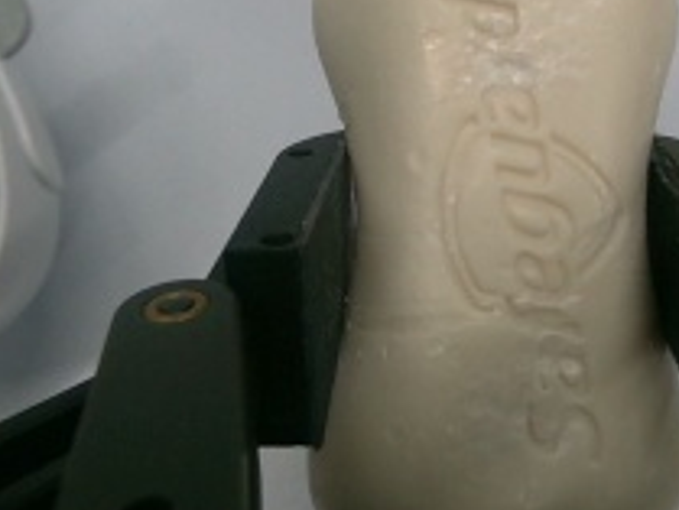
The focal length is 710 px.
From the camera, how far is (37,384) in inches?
7.74

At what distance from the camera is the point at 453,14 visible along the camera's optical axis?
0.086 meters

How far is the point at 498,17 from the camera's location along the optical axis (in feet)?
0.280

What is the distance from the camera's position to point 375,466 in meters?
0.088

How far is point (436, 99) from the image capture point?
0.087 metres

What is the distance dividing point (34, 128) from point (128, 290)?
0.050 metres

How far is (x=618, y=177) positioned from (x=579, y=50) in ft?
0.057

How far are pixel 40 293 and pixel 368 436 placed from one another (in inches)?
5.46

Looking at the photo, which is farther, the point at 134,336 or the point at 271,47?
the point at 271,47

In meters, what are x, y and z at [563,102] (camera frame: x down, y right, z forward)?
(-0.019, 0.028, 0.086)

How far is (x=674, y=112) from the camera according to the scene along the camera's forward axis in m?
0.196

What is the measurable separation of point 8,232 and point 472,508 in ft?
0.370

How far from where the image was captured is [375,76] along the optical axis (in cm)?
9.0

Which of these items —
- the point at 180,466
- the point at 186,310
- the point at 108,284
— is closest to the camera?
the point at 180,466

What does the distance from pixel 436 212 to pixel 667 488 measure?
0.151 ft

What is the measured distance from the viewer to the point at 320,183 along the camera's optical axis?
91 millimetres

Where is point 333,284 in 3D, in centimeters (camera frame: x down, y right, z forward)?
(0.4, 0.0, 9.0)

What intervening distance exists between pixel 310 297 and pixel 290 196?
1.4cm

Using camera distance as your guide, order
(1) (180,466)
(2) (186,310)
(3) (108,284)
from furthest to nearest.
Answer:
(3) (108,284) → (2) (186,310) → (1) (180,466)

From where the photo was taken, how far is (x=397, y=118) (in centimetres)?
8.9

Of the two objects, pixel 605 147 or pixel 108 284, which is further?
pixel 108 284

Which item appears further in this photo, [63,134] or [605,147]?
[63,134]

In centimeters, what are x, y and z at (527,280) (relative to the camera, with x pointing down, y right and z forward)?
(0.3, 2.4, 8.6)
